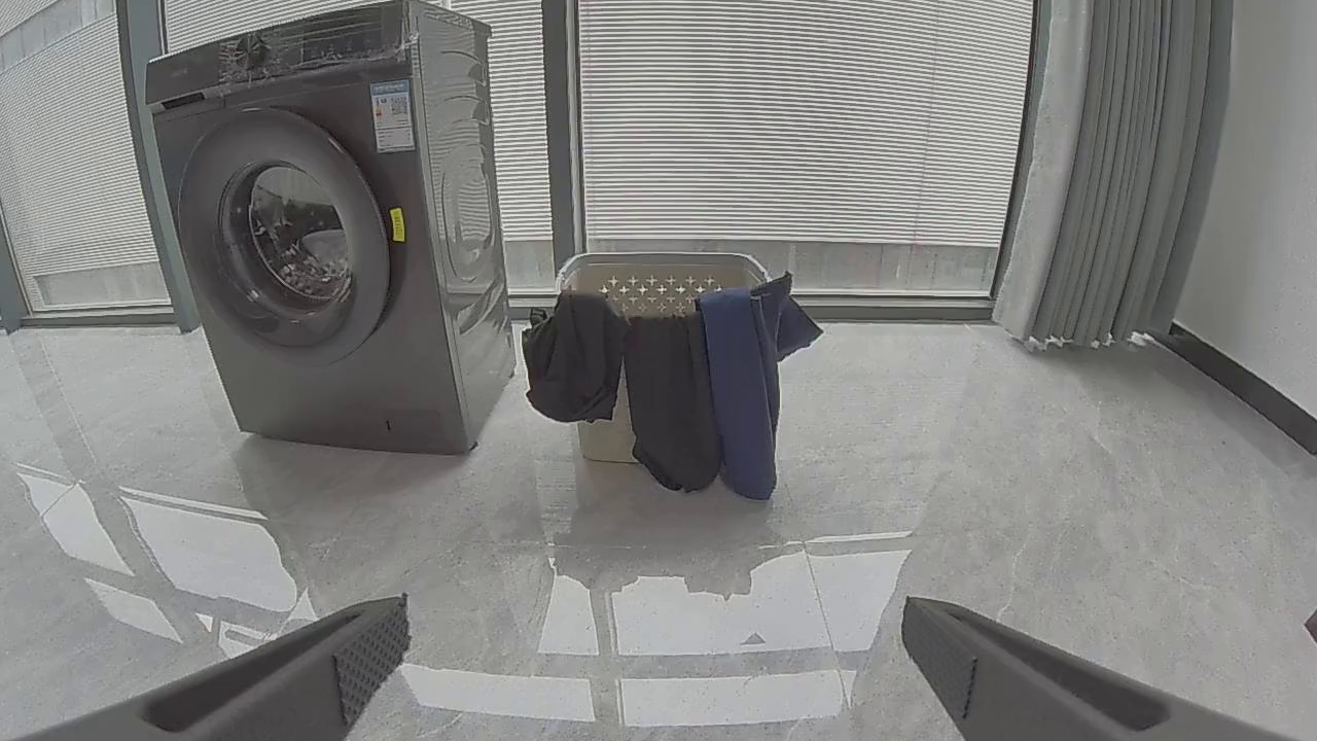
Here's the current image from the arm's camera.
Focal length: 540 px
- What distance separates the washing machine near x=329, y=163 from the black garment near x=666, y=360?
- 63.0 cm
- Planning a pinch grasp on the black garment near x=666, y=360: how wide is it?
- 14.0 cm
- Is the black garment near x=666, y=360 farther from the camera than the laundry basket near x=645, y=283, or is it the other way around?
- the laundry basket
- If you measured the black garment near x=666, y=360 with a tape, what would you get along its longest side?
- 30.6 cm
- Give me the direct distance from the blue garment near x=755, y=327 to the laundry basket near x=645, y=283.
- 33.3 cm
